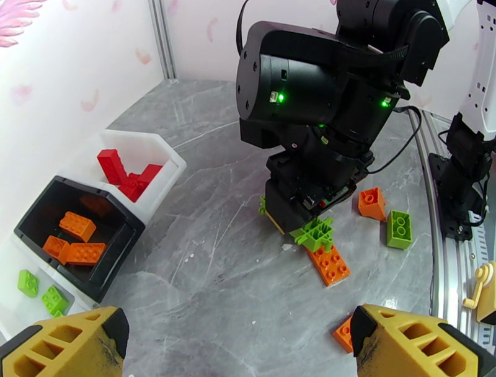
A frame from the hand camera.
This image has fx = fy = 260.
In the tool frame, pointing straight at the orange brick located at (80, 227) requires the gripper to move down.
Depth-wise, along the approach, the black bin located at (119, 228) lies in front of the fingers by 191 millimeters.
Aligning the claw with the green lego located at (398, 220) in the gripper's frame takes 215 millimeters to the right and 85 millimeters down.
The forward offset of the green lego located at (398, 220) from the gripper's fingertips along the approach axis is 197 millimeters.
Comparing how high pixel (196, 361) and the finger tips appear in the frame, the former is lower.
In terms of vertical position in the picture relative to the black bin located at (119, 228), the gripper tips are further down.
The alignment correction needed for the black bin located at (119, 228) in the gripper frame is 154 millimeters to the left and 89 millimeters down.
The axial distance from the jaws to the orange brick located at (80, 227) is 217 millimeters.
